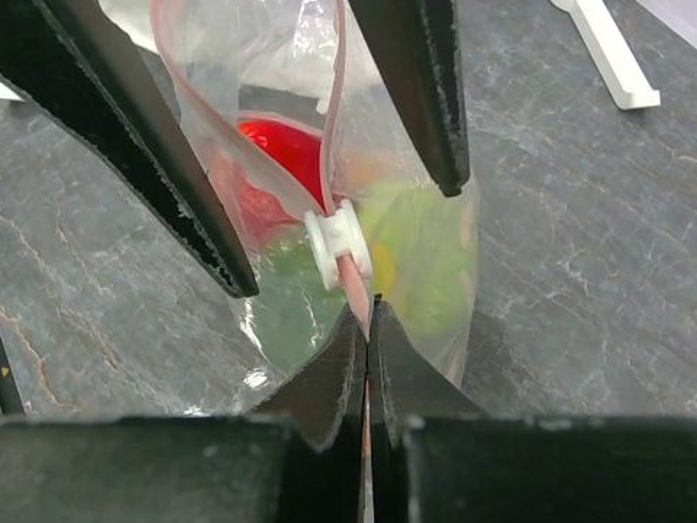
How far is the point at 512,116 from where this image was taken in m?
0.53

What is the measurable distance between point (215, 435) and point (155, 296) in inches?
16.96

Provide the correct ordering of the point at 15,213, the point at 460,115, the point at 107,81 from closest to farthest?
the point at 107,81 < the point at 460,115 < the point at 15,213

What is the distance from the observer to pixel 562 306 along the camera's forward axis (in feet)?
1.43

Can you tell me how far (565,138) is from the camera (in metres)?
0.52

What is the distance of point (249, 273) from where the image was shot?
0.375ft

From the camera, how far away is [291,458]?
39mm

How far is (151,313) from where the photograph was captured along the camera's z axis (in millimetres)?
436

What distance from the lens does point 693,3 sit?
56.9 centimetres

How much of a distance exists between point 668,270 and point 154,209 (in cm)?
46.2

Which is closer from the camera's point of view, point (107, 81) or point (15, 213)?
point (107, 81)

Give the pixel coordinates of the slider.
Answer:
[335, 249]

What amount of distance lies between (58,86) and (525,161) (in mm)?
476

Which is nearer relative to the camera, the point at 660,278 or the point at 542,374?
the point at 542,374

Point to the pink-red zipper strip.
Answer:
(339,67)

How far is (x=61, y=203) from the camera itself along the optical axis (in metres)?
0.48

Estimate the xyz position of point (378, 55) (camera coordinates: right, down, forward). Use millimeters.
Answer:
(6, -43, 115)

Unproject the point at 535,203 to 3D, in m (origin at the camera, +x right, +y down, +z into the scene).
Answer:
(0.162, -0.050, 0.482)

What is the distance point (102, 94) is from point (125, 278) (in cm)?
39.4
